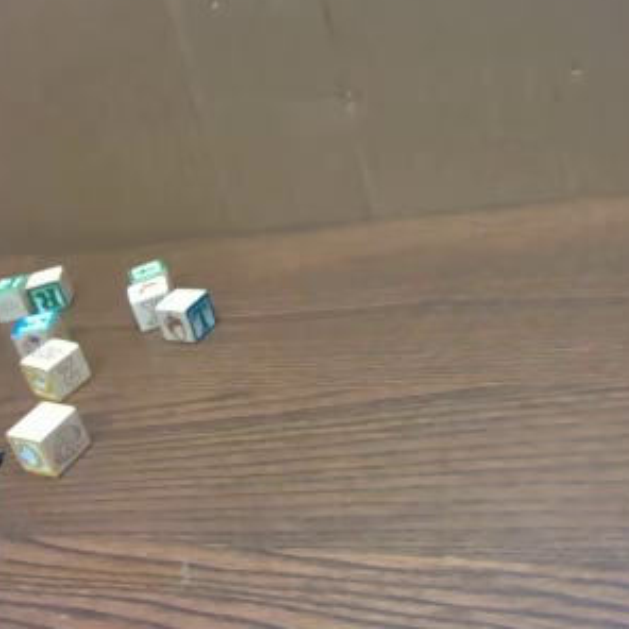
- Find the true width of the owl cube located at (49,438). Use inches. Digits only.
= 1.8
- At what distance from the camera does the owl cube located at (49,438) appear in inches? Digits only.
= 15.8
